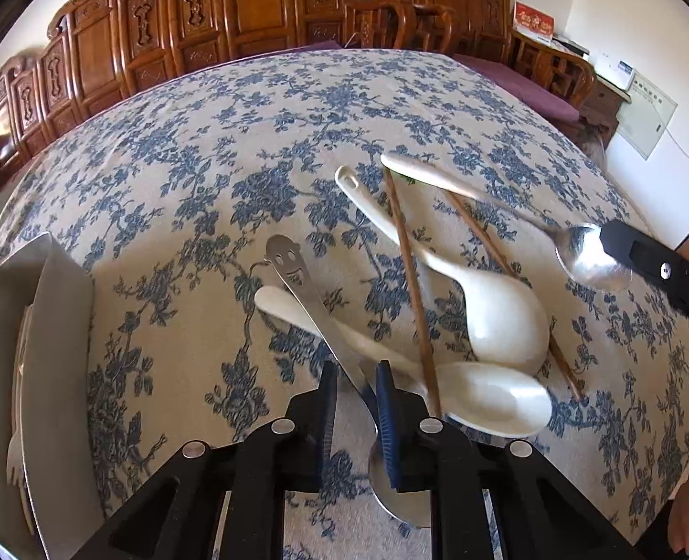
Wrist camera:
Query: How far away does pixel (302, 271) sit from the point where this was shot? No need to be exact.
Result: 6 inches
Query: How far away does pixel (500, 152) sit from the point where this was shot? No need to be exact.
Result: 10 inches
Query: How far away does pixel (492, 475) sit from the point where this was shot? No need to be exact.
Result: 2 inches
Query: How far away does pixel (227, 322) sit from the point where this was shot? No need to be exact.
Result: 6 inches
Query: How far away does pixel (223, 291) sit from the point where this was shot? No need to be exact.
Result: 6 inches
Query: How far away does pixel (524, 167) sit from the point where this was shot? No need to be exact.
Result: 9 inches
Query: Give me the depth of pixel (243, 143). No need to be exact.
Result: 10 inches
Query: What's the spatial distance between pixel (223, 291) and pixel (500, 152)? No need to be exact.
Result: 11 inches
